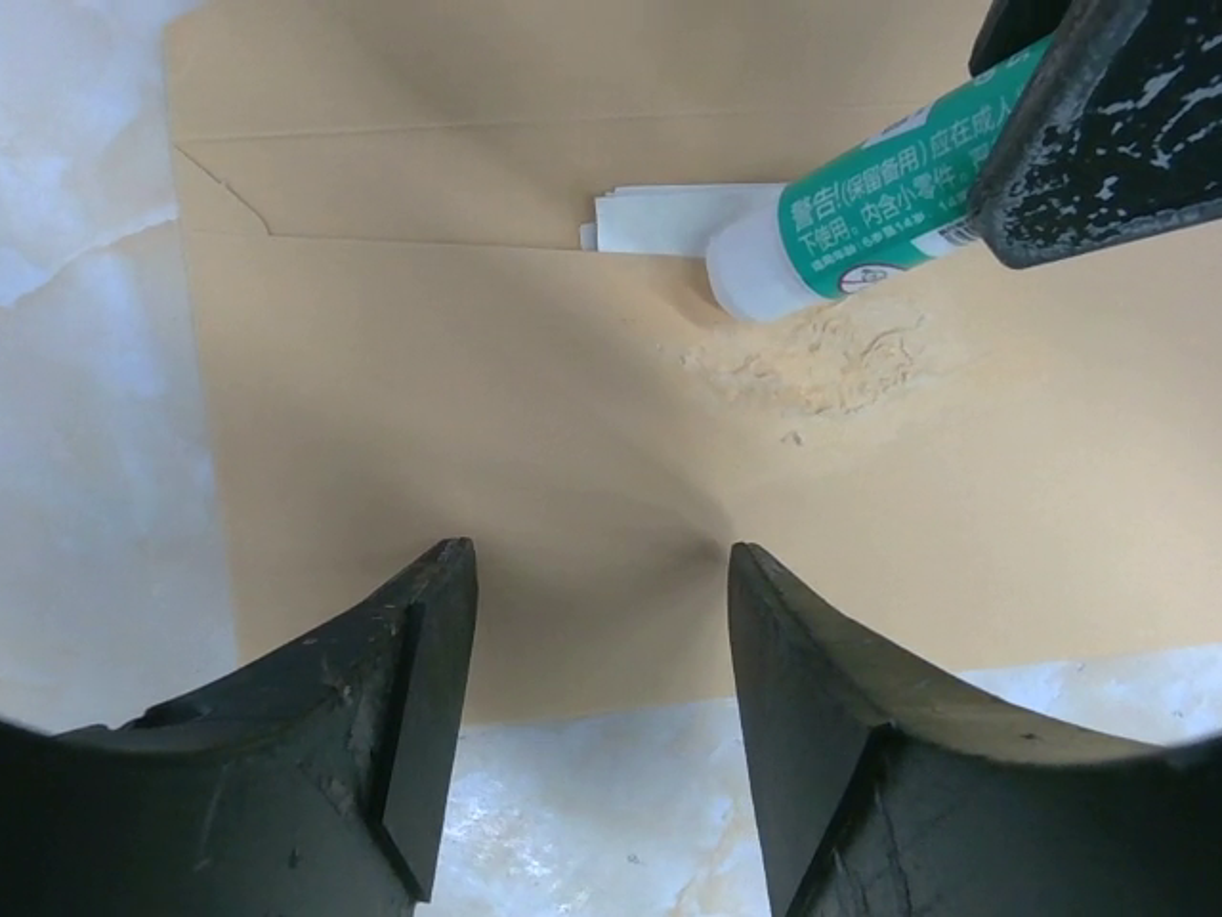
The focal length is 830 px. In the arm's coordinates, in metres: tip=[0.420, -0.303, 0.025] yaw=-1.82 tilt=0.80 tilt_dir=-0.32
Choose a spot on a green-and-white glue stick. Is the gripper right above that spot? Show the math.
Green-and-white glue stick: at (869, 218)
Where the gripper would land: (591, 558)
Gap right in the image ≈ 0.036 m
Gap up in the image ≈ 0.054 m
Image right, in the arm's axes = (cos(yaw), sin(yaw)) = (cos(-1.82), sin(-1.82)) = (-0.247, -0.969)
Image up, in the arm's axes = (-sin(yaw), cos(yaw)) = (0.969, -0.247)
Move = gap right * image right + gap up * image up = 0.036 * (-0.247, -0.969) + 0.054 * (0.969, -0.247) = (0.043, -0.048) m
Goal = tip + move = (0.420, -0.303) + (0.043, -0.048) = (0.463, -0.351) m
Length of the move = sqrt(0.043^2 + (-0.048)^2) = 0.064 m
Lined up (within 0.02 m)? 0.064 >= 0.02, so no
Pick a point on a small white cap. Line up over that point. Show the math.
Small white cap: at (757, 285)
Where the gripper would land: (591, 558)
Gap right in the image ≈ 0.026 m
Gap up in the image ≈ 0.048 m
Image right, in the arm's axes = (cos(yaw), sin(yaw)) = (cos(-1.82), sin(-1.82)) = (-0.247, -0.969)
Image up, in the arm's axes = (-sin(yaw), cos(yaw)) = (0.969, -0.247)
Move = gap right * image right + gap up * image up = 0.026 * (-0.247, -0.969) + 0.048 * (0.969, -0.247) = (0.040, -0.037) m
Goal = tip + move = (0.420, -0.303) + (0.040, -0.037) = (0.460, -0.340) m
Length of the move = sqrt(0.040^2 + (-0.037)^2) = 0.054 m
Lined up before moving (within 0.02 m)? 0.054 >= 0.02, so no
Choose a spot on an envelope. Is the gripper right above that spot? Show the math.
Envelope: at (1022, 449)
Where the gripper would land: (591, 558)
Gap right in the image ≈ 0.086 m
Gap up in the image ≈ 0.020 m
Image right, in the arm's axes = (cos(yaw), sin(yaw)) = (cos(-1.82), sin(-1.82)) = (-0.247, -0.969)
Image up, in the arm's axes = (-sin(yaw), cos(yaw)) = (0.969, -0.247)
Move = gap right * image right + gap up * image up = 0.086 * (-0.247, -0.969) + 0.020 * (0.969, -0.247) = (-0.002, -0.088) m
Goal = tip + move = (0.420, -0.303) + (-0.002, -0.088) = (0.418, -0.391) m
Length of the move = sqrt((-0.002)^2 + (-0.088)^2) = 0.088 m
Lined up (within 0.02 m)? 0.088 >= 0.02, so no
